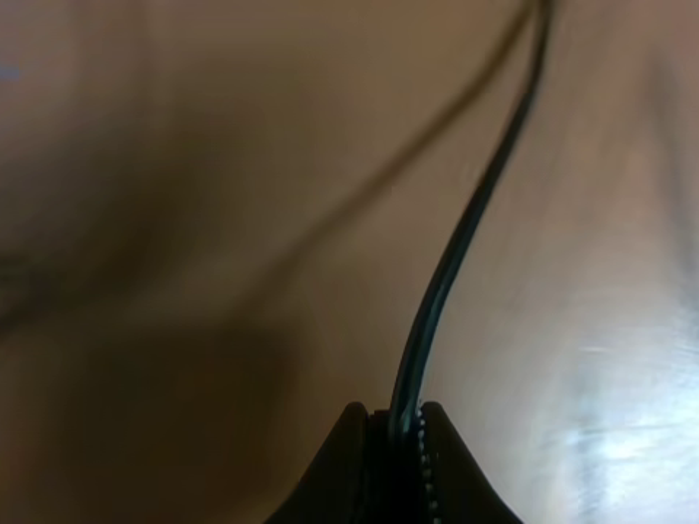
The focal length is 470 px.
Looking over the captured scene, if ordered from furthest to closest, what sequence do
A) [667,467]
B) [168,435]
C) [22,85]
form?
1. [22,85]
2. [168,435]
3. [667,467]

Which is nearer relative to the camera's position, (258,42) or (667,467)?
(667,467)

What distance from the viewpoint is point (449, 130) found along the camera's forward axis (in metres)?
0.153

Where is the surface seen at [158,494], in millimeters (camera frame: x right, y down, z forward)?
(-61, 75, 158)

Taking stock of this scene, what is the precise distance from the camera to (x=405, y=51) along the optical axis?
158 millimetres

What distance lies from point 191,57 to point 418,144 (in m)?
0.086

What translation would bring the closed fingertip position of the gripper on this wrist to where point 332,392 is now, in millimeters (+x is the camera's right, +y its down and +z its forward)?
(-13, 8, 57)

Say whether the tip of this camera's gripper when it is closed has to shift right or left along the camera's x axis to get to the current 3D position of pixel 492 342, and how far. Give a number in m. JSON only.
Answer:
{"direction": "right", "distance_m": 0.037}

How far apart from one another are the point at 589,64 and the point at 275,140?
0.107 metres

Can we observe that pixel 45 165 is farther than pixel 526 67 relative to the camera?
Yes

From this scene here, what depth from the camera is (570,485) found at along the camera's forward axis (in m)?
0.137

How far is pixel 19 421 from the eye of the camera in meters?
0.167

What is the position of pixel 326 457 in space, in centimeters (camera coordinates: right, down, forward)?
(-0.3, 2.9, 7.1)

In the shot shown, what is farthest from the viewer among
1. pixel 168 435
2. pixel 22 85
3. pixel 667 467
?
pixel 22 85

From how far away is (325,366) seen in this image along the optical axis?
0.153 m

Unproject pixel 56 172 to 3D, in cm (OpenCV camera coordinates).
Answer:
(-10.1, -3.1, 17.4)

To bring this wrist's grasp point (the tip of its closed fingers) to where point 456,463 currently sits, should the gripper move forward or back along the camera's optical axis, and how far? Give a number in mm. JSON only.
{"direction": "back", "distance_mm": 28}

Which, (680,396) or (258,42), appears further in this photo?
(258,42)

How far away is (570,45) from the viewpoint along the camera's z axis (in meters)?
0.149

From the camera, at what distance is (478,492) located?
0.059 m

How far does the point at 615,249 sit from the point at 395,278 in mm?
70

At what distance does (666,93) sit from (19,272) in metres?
0.225

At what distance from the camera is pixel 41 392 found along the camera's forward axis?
0.548ft

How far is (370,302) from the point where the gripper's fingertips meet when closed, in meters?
0.061

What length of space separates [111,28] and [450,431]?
0.590 feet

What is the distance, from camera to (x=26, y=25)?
18.1 centimetres

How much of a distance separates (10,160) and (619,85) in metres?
0.210
